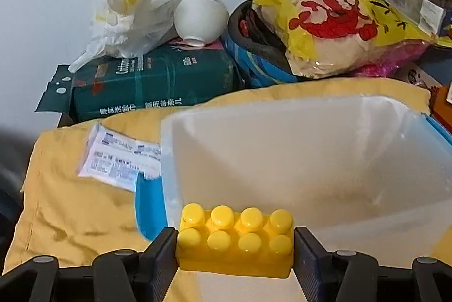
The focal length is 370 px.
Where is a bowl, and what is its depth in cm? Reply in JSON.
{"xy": [200, 18], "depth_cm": 59.0}
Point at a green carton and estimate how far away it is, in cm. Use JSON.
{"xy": [151, 89], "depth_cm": 56.3}
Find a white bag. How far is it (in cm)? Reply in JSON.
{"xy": [136, 20], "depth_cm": 54.1}
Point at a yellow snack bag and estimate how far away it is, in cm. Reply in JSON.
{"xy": [338, 25], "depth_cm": 50.2}
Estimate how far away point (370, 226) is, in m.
0.246
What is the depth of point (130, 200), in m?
0.436
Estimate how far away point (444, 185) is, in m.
0.319
